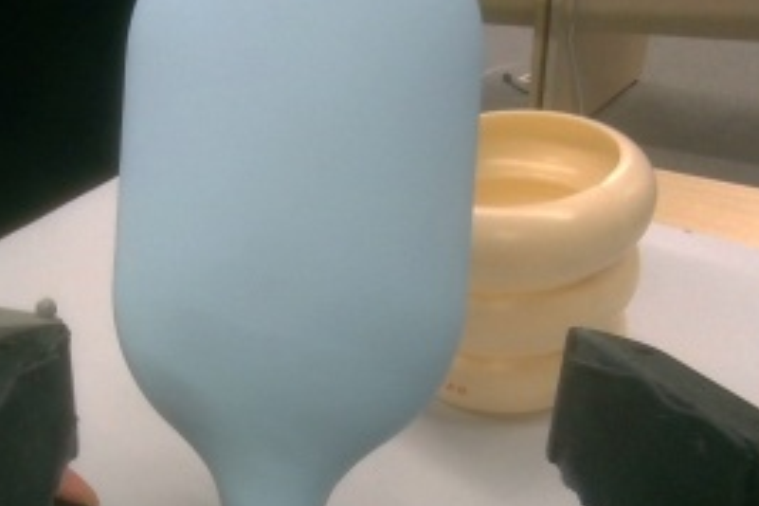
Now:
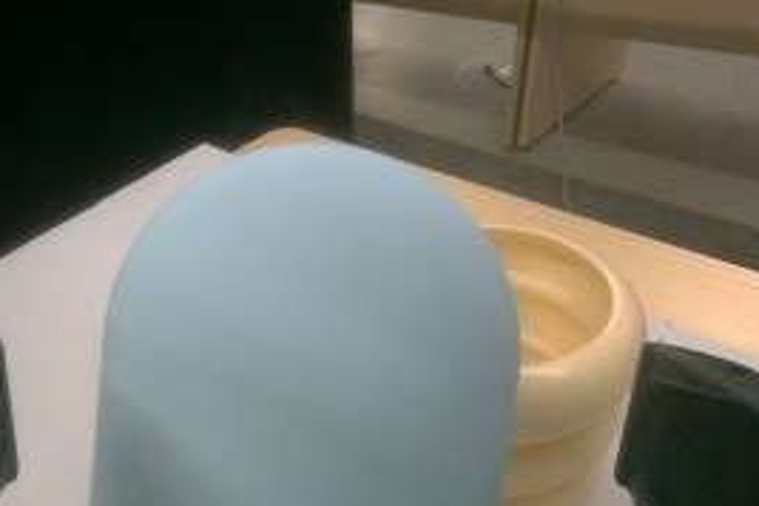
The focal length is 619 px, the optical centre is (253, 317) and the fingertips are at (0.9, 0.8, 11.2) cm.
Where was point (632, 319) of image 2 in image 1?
[645, 177]
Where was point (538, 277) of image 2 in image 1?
[545, 161]
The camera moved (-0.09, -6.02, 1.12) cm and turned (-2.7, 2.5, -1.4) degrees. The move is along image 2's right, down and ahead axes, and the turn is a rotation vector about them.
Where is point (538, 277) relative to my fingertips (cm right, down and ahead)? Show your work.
In image 1: (545, 161)
Lens distortion: small
With the camera's turn undone = (545, 161) rotated by (2.7, -2.5, 1.4) degrees = (520, 140)
Shift in y = 140 − 277 = -137 px
Pixels from centre = 140 − 317 = -177 px
Depth = (focal length × move down − pixels from centre × move ahead) / shift = (619 × (-6.02) − (-177) × 1.12) / (-137) = (-3726.38 − (-198.24)) / (-137) = -3528.14 / (-137) = 25.8 cm
Right of the camera = (x − centre x) × depth / focal length = (538 − 253) × 25.8 / 619 = 11.9 cm
Down from the camera = (y − centre y) × depth / focal length = (277 − 317) × 25.8 / 619 = -1.7 cm
Offset = (right, down, depth) − fingertips = (11.9, -1.7, 25.8) − (0.9, 0.8, 11.2) = (11.0, -2.5, 14.6) cm
Between the fingers? no
